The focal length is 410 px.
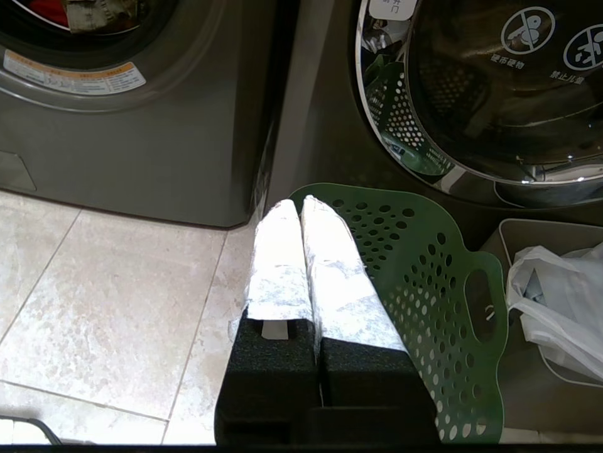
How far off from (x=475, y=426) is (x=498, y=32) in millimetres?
500

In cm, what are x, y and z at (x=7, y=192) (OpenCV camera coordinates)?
(-68.0, -7.9, 88.1)

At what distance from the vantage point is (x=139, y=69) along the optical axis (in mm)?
641

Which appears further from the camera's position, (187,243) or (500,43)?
(187,243)

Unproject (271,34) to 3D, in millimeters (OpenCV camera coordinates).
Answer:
(-46, -277, 588)

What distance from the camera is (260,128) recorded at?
2.369 ft

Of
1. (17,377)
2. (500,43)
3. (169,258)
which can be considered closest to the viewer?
(500,43)

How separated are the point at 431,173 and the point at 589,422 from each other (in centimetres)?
51.9

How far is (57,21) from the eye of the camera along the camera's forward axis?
0.69m

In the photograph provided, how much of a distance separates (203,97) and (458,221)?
1.585ft

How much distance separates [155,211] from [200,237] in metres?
0.12

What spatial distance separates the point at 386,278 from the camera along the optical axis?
0.80 m

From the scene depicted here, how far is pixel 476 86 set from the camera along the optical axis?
21.94 inches

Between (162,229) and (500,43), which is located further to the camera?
(162,229)

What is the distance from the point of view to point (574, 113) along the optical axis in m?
0.58

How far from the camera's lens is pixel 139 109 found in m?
0.66

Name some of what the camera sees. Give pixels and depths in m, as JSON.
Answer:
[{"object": "basket", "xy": [428, 283], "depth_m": 0.705}]

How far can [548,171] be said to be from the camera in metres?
0.64
